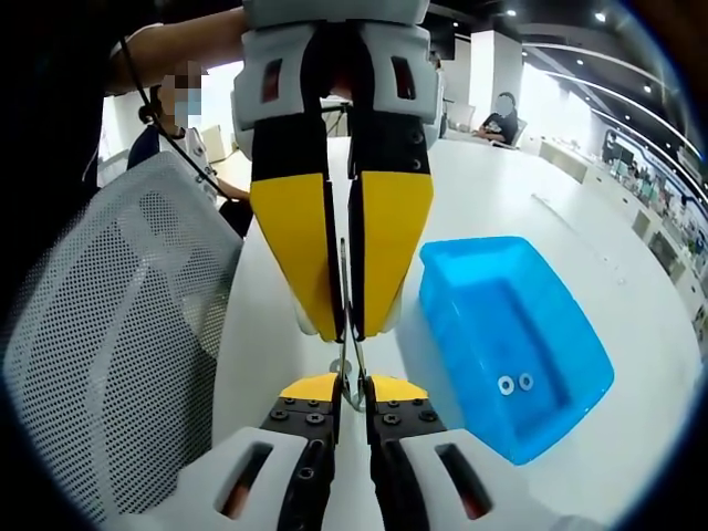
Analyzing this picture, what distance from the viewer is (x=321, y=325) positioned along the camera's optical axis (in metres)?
0.064

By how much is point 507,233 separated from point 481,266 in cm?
14.0

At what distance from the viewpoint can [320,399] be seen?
81mm

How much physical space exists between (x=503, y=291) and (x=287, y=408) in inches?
8.64

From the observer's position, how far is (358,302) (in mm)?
66

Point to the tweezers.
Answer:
(345, 333)

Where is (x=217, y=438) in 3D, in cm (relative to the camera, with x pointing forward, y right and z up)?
(11.0, -9.7, -11.8)

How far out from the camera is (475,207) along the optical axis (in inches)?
13.17

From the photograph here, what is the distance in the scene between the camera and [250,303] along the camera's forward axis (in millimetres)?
201

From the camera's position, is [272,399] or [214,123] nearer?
[272,399]

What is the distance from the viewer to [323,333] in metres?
0.064

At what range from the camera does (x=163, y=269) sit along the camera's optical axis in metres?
0.160

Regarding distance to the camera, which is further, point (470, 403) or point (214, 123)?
point (214, 123)

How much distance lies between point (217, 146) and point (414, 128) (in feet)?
14.110

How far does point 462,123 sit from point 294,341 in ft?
12.025

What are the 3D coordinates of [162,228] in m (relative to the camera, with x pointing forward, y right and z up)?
(0.167, -0.190, 0.041)

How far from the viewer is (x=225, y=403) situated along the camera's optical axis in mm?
131

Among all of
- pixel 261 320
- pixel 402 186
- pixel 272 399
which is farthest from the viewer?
pixel 261 320
